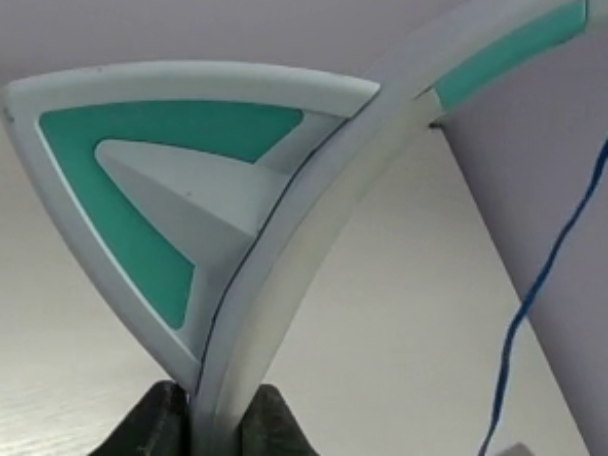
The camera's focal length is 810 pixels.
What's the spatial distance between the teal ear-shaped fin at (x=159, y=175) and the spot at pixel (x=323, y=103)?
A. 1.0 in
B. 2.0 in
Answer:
A
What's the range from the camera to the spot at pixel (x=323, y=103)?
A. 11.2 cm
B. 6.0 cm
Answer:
A
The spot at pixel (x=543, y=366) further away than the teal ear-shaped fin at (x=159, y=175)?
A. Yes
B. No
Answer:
A
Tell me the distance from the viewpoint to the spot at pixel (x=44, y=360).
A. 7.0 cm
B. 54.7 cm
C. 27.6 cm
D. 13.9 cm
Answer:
B
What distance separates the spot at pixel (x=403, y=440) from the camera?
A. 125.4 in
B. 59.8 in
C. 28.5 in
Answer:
C
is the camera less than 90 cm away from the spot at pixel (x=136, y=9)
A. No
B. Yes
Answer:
B
